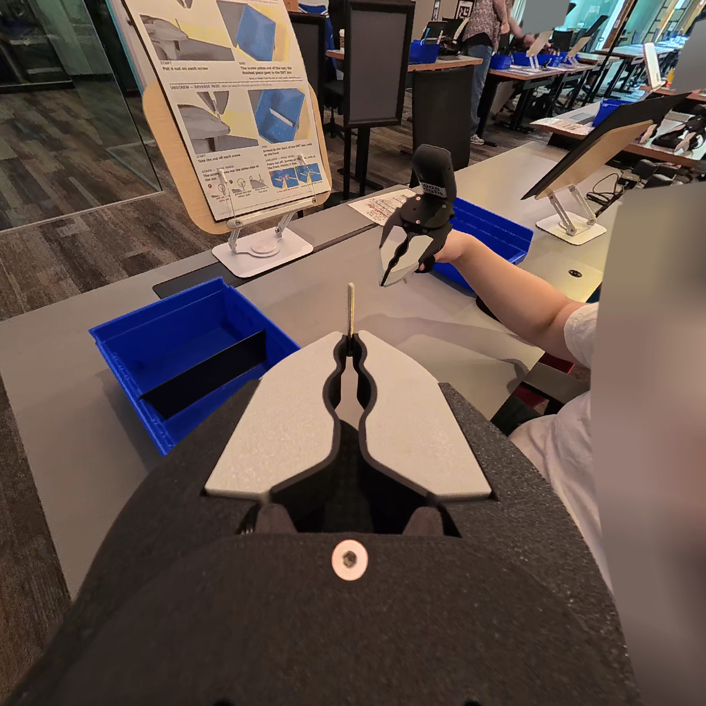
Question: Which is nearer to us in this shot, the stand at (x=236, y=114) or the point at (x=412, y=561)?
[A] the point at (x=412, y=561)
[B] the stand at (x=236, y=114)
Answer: [A]

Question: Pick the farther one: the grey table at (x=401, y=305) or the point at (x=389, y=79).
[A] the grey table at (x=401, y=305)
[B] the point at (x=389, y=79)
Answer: [B]

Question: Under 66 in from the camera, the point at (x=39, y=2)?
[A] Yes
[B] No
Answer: [B]

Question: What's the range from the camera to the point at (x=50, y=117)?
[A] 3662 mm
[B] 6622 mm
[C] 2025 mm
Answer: [A]

